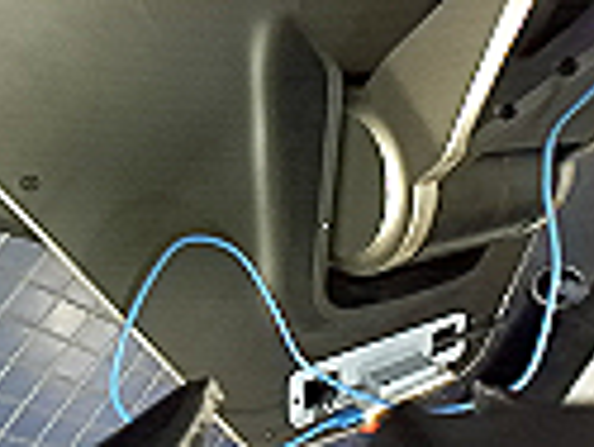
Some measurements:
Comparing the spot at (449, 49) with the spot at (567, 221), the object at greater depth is the spot at (567, 221).
